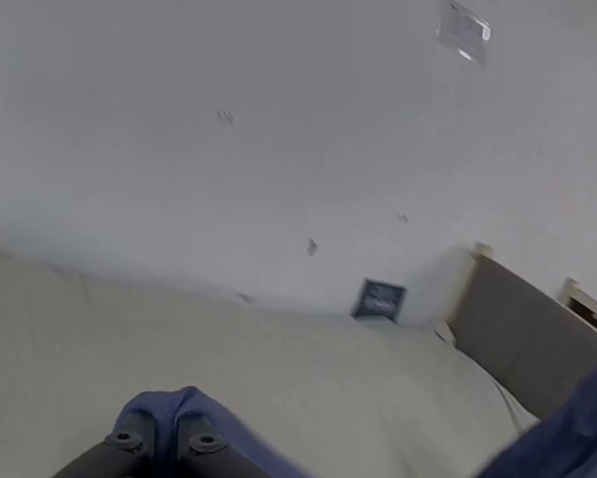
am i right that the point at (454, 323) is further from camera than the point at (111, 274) Yes.
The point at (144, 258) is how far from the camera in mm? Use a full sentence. The point at (144, 258) is at a depth of 976 mm.
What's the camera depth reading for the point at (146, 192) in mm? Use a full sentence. The distance between the lens and the point at (146, 192) is 923 mm.
